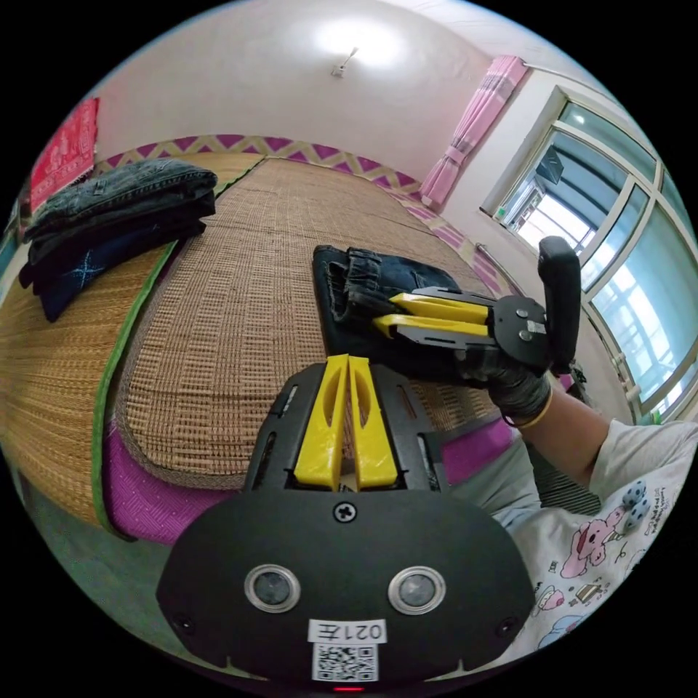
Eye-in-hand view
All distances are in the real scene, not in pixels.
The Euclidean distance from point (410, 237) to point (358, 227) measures 25.1 centimetres.
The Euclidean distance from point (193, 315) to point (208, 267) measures 11.3 centimetres.
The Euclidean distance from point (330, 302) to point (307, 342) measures 6.5 centimetres.
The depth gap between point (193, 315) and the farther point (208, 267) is 5.3 centimetres.
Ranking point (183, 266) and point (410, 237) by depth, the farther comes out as point (410, 237).
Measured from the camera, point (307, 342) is 27.6 centimetres away.
